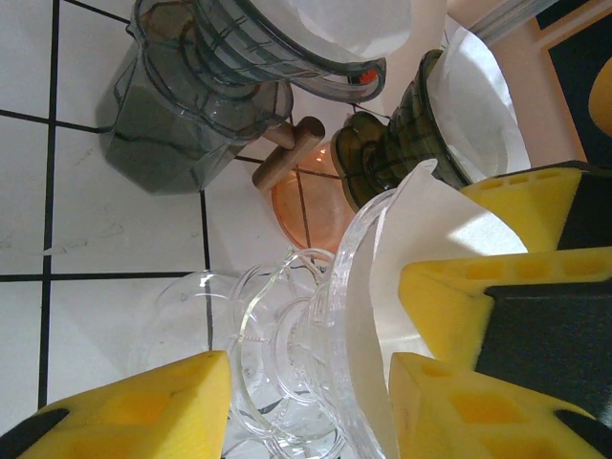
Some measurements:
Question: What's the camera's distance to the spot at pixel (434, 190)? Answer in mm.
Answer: 121 millimeters

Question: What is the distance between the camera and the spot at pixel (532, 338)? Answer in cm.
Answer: 9.4 centimeters

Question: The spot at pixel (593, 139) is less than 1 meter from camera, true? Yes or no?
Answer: yes

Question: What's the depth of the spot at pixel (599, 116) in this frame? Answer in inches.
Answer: 25.2 inches

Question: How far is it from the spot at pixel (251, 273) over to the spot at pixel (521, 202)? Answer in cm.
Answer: 19.1 centimeters

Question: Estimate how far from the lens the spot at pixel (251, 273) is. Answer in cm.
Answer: 29.2 centimeters

